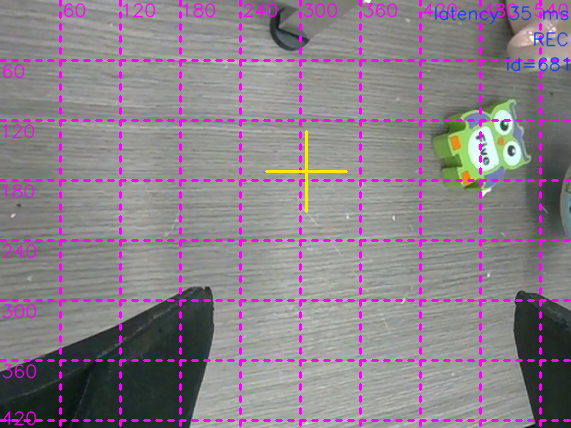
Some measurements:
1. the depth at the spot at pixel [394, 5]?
The range from the camera to the spot at pixel [394, 5] is 33.1 cm.
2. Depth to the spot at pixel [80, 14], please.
From the viewpoint of this photo, the spot at pixel [80, 14] is 26.9 cm away.
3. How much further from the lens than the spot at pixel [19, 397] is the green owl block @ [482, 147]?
Relative to the spot at pixel [19, 397], the green owl block @ [482, 147] is further back by 26.1 cm.
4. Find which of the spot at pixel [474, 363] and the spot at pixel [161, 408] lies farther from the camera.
Of the spot at pixel [474, 363] and the spot at pixel [161, 408], the one with the larger depth is the spot at pixel [474, 363].
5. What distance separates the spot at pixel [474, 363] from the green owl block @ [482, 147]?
The vector from the spot at pixel [474, 363] to the green owl block @ [482, 147] has a length of 16.0 cm.
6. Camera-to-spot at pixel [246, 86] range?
From where the picture was taken, the spot at pixel [246, 86] is about 29.8 cm away.
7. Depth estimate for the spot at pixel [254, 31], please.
In this image, the depth of the spot at pixel [254, 31] is roughly 29.9 cm.
